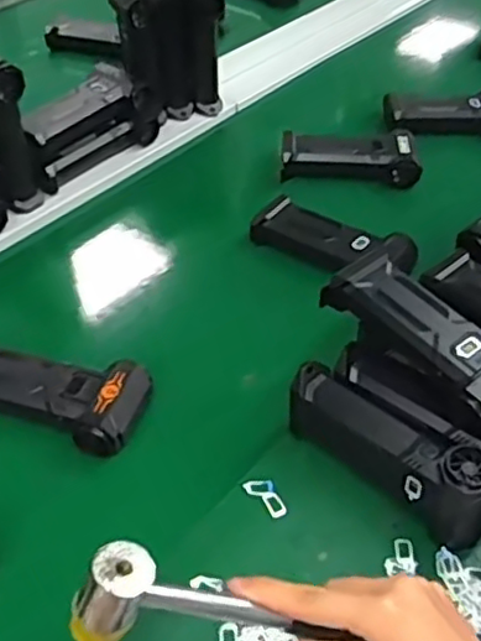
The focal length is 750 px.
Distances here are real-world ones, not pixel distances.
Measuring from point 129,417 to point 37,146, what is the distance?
32.2cm

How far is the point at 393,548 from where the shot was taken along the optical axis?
19.84 inches

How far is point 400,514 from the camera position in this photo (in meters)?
0.521

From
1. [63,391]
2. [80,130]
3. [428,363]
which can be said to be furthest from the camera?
[80,130]

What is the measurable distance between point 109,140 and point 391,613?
2.037ft

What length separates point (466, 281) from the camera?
0.562m

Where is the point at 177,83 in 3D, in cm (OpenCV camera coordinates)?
(-7.3, -27.9, 88.6)

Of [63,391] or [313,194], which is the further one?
[313,194]

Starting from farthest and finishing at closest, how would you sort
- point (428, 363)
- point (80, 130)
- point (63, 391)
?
point (80, 130), point (63, 391), point (428, 363)

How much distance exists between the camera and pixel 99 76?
2.727ft

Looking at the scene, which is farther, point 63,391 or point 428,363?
point 63,391

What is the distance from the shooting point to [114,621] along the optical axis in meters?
0.379

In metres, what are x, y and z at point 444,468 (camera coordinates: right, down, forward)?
(0.131, 0.094, 0.473)

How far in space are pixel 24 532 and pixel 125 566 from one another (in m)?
0.203

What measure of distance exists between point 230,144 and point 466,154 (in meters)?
0.299

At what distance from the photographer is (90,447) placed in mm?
571

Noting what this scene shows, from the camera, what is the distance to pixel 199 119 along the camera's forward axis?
35.74 inches

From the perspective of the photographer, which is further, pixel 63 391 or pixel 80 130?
pixel 80 130

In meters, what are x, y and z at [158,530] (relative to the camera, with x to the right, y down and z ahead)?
(-0.056, 0.147, 0.540)

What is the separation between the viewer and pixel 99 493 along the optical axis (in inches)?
22.06

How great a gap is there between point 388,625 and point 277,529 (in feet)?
0.561

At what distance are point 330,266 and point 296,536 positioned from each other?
288 millimetres

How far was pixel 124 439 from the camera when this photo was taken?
0.565m
